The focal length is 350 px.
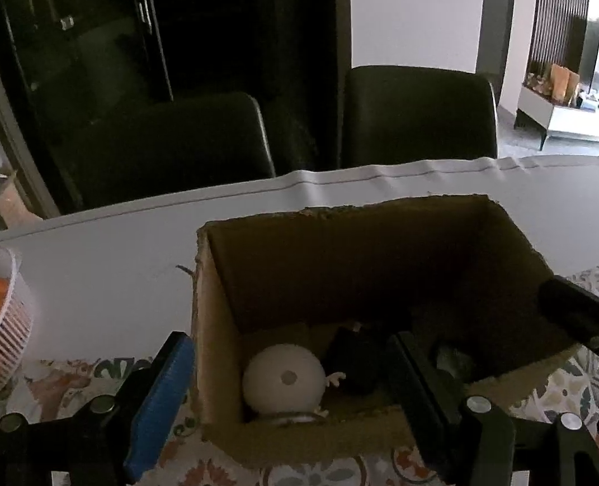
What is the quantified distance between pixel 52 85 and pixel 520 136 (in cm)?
301.7

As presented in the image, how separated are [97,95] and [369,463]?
1555mm

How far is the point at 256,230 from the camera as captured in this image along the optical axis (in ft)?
0.797

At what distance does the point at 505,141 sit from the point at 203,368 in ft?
8.682

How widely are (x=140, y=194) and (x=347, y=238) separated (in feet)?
1.487

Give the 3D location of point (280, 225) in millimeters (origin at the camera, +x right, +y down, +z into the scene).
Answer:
(-13, -12, 243)

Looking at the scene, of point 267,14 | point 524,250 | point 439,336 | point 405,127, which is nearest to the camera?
point 524,250

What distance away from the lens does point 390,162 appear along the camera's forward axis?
72.3cm

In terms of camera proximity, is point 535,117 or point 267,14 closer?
point 267,14

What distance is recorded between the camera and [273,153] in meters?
1.637

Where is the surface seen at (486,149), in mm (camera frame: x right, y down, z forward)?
(443, -223, 709)

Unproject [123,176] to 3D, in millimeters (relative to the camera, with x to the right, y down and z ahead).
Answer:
(-316, -122, 554)

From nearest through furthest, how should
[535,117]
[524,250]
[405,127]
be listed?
1. [524,250]
2. [405,127]
3. [535,117]

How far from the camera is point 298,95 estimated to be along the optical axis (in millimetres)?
1468

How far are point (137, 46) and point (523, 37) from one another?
8.653 ft

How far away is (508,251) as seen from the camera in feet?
0.762

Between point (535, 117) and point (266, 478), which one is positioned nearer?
point (266, 478)

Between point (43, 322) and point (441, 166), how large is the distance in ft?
2.158

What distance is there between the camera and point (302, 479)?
0.238m

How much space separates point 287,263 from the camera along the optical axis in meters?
0.269

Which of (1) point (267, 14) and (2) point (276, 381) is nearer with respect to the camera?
(2) point (276, 381)

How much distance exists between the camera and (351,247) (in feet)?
0.870

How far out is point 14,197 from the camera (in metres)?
1.193
